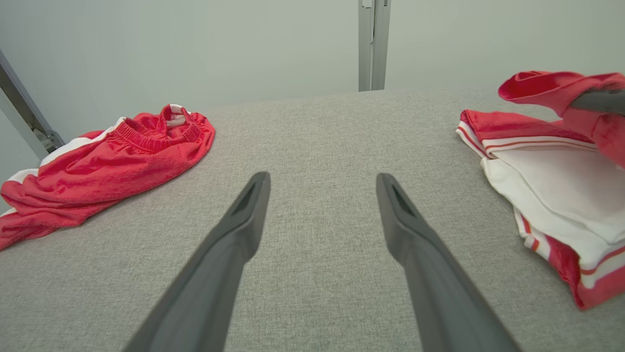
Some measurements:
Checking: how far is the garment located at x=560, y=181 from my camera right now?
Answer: roughly 9 inches
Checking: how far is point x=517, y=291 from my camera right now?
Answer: roughly 7 inches
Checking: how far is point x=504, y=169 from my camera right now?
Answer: roughly 10 inches
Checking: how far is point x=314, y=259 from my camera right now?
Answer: roughly 8 inches
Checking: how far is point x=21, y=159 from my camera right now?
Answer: roughly 23 inches
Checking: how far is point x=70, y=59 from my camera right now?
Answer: roughly 27 inches
